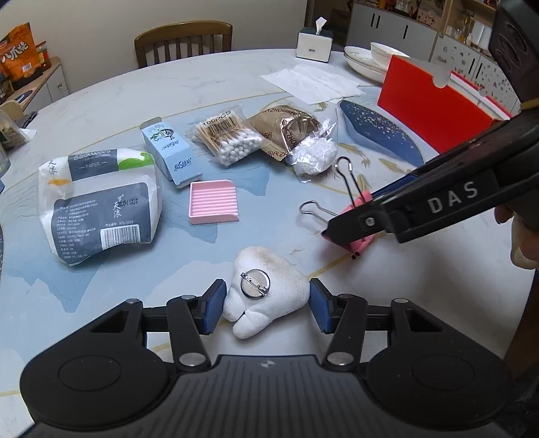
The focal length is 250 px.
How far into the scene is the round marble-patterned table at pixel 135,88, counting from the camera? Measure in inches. approx. 15.4 in
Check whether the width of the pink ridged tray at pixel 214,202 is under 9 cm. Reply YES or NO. YES
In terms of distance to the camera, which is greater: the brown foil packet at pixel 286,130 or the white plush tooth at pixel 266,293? the brown foil packet
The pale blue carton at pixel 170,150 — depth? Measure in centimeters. approx. 22.1 cm
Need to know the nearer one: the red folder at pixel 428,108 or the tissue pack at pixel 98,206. the tissue pack
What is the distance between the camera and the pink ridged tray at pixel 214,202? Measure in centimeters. approx. 22.4 cm
